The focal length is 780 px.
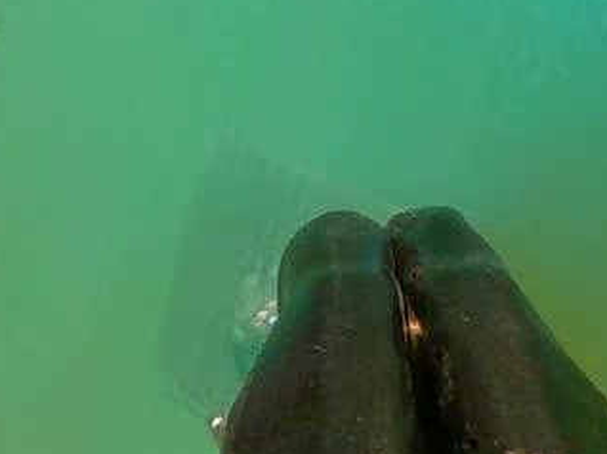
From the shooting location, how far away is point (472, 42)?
0.12 metres

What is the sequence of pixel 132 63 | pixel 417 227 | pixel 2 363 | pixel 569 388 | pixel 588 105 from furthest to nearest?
pixel 2 363 → pixel 132 63 → pixel 588 105 → pixel 417 227 → pixel 569 388

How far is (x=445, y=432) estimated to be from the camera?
6.4 centimetres

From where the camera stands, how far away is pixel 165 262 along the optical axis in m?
0.17

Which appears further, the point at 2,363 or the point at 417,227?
the point at 2,363

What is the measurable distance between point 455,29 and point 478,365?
7.5cm

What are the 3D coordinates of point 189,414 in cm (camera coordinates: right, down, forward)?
(-2.5, 4.1, 17.2)

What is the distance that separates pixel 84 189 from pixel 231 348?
0.05 meters

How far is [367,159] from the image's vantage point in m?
0.14

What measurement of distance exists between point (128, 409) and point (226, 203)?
0.06 metres

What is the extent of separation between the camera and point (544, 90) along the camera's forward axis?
12.1 cm

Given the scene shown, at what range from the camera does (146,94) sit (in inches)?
6.37

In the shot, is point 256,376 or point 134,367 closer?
point 256,376

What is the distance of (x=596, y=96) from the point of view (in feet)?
0.38

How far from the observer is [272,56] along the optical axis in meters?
0.14

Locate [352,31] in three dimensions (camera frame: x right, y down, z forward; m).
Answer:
(0.009, -0.035, 0.135)

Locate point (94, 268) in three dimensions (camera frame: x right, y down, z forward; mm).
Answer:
(-47, 9, 178)

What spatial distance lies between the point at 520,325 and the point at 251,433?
0.03m

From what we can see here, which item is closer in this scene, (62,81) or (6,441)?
(62,81)

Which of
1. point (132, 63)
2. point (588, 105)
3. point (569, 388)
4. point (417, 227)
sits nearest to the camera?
point (569, 388)

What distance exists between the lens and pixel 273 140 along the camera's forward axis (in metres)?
0.15

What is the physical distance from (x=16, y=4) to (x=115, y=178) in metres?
0.05

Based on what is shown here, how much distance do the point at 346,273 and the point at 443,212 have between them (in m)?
0.03
